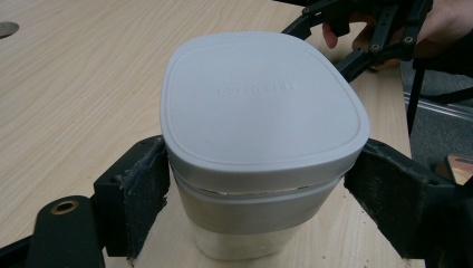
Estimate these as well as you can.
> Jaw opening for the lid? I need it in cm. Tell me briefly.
My estimate is 6.3 cm.
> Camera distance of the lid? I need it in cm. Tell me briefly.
Approximately 7.0 cm.
